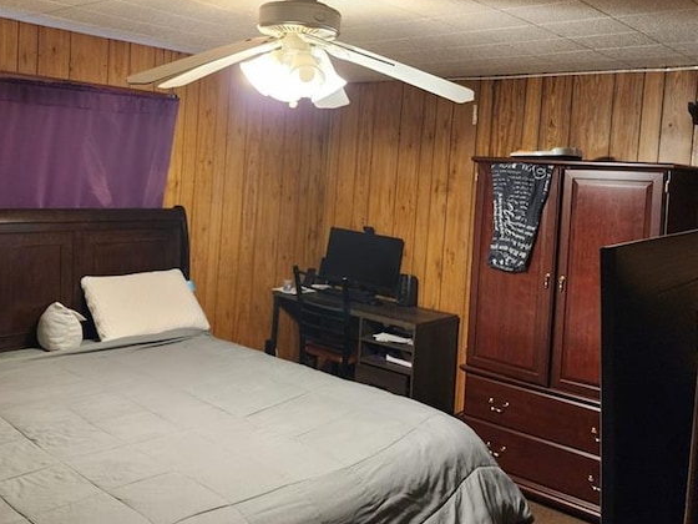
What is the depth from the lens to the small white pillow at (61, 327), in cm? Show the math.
Edges: (58, 301), (58, 352)
Physical span across the view ≈ 25.0 cm
Span in pixels = 352 - 301 = 51 px
Focal length ≈ 690 px
Depth = focal length × physical span / span in pixels = 690 × 25.0 / 51 = 338.2 cm
